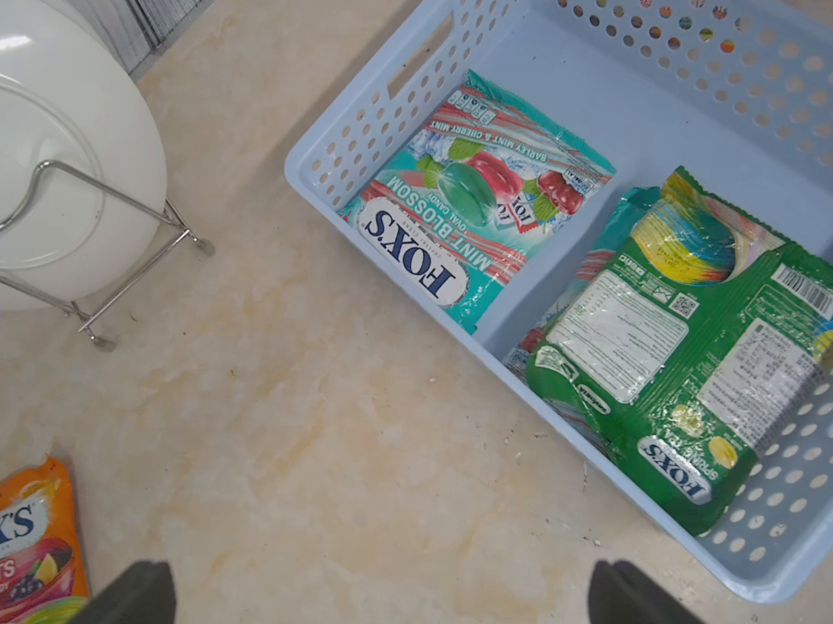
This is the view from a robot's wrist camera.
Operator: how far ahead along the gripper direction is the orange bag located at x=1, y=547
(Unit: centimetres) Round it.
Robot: 17 centimetres
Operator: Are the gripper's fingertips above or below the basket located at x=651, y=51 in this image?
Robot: below
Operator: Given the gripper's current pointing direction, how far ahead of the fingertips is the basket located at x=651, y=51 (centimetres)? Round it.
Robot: 30 centimetres
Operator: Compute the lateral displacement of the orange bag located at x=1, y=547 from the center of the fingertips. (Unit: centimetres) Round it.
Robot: 27 centimetres to the left
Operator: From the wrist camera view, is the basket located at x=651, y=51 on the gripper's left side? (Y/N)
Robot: N
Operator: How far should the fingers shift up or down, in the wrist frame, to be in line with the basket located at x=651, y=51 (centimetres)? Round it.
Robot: 10 centimetres up
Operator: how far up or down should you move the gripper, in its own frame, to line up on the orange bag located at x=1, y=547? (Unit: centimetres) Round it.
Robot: 21 centimetres down
